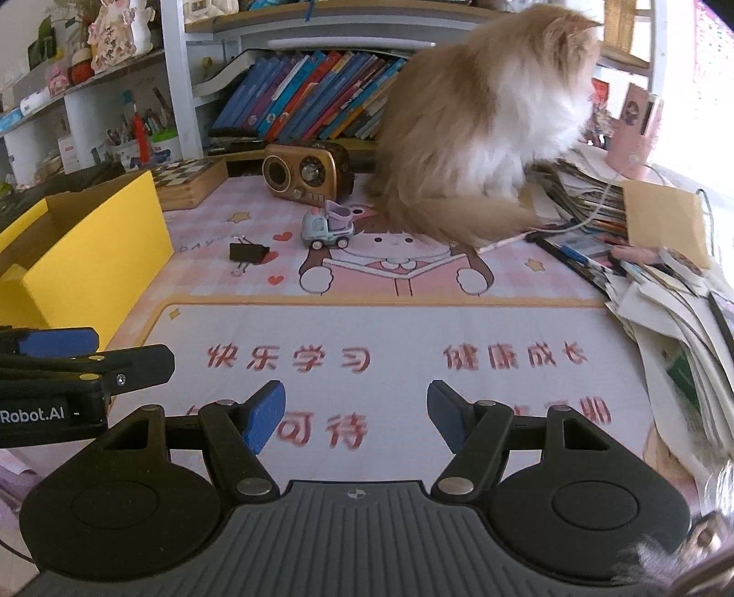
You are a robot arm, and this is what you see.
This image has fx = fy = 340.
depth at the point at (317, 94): 58cm
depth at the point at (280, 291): 34cm
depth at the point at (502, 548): 4cm
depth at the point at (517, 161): 40cm
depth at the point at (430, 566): 4cm
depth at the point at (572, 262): 36cm
